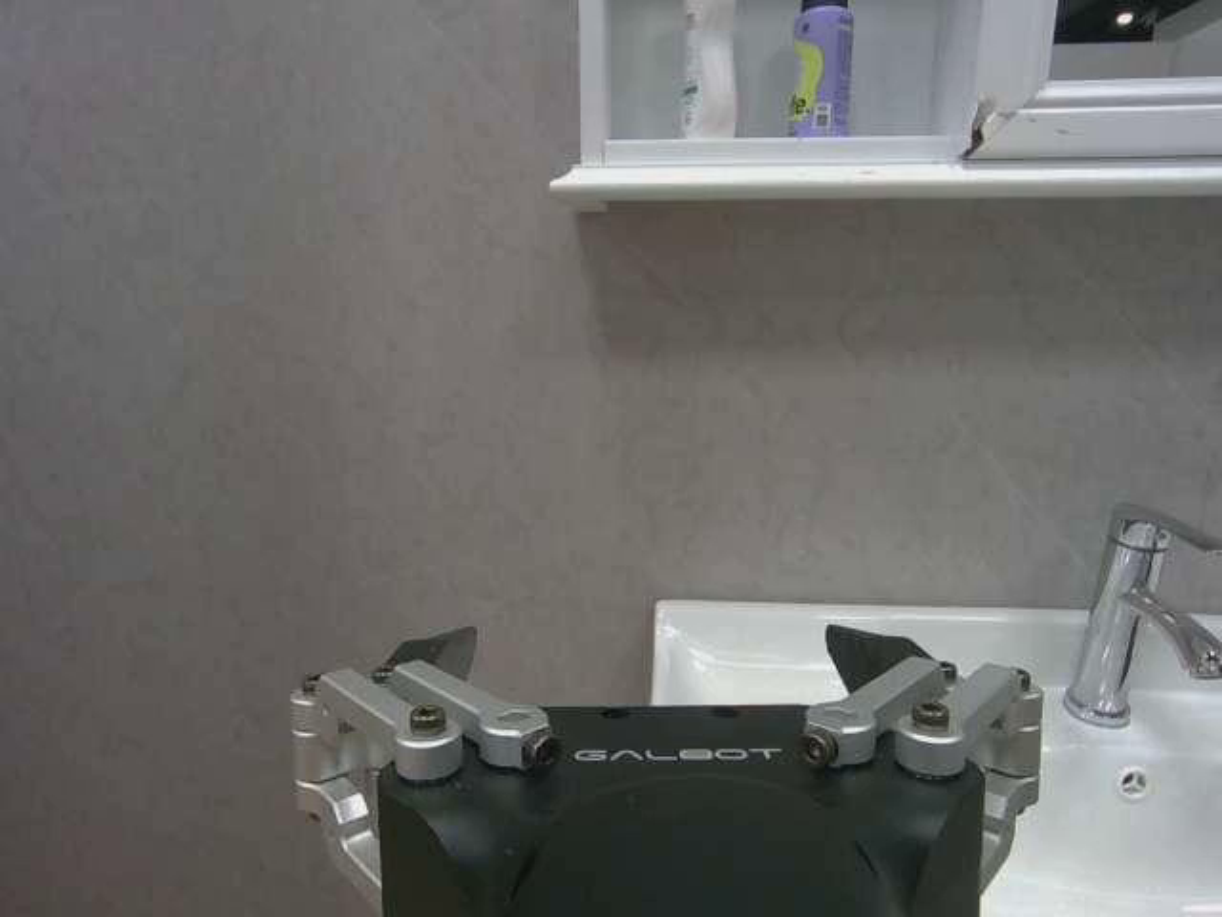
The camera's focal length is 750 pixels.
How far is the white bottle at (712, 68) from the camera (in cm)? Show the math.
Actual span ~ 3.5 cm
Endpoints: (686, 68), (734, 68)
Span in pixels = 734 - 686 = 48 px
Distance = focal length * actual span / span in pixels = 750 * 3.5 / 48 = 54.7 cm
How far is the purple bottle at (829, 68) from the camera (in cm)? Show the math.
Actual span ~ 3.8 cm
Endpoints: (798, 67), (850, 70)
Span in pixels = sqrt((850 - 798)**2 + (70 - 67)**2) = 52 px
Distance = focal length * actual span / span in pixels = 750 * 3.8 / 52 = 54.8 cm
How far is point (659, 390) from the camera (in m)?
0.70
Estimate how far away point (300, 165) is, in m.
0.68
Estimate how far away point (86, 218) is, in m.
0.70
